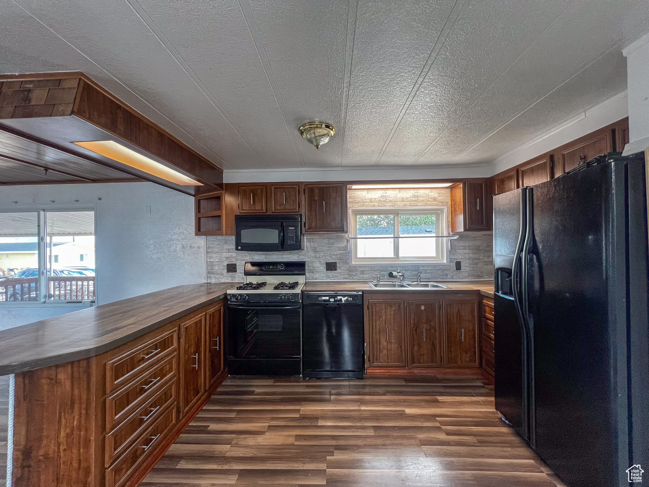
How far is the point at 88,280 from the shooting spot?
364 centimetres

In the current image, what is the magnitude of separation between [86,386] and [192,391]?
108 centimetres

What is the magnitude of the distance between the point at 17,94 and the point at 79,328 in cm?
128

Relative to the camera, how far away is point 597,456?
1301 millimetres

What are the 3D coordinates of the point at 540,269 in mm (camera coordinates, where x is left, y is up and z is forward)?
(-1264, -155, 1686)

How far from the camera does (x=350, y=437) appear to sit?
2014 millimetres

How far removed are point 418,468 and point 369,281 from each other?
2.15 metres

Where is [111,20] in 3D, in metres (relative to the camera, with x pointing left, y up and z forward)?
(0.86, 0.90, 1.17)

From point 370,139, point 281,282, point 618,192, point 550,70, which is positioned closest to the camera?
point 618,192

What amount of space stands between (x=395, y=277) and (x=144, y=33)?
3.21 m

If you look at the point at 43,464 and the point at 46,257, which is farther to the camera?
the point at 46,257

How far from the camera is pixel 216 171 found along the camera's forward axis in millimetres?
3346

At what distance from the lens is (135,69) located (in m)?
1.49

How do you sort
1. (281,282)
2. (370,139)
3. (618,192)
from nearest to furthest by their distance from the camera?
(618,192), (370,139), (281,282)

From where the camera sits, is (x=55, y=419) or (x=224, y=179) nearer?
(x=55, y=419)

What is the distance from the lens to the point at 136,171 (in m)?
2.37

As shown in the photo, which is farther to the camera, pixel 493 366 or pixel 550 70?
pixel 493 366

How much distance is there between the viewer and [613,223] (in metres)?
1.24

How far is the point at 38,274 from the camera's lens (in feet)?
11.9

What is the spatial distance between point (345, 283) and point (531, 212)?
2.15 metres

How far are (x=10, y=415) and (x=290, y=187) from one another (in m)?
2.83

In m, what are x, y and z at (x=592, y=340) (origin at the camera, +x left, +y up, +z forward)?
(-1.24, -0.45, 1.33)

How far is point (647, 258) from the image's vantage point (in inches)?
48.2
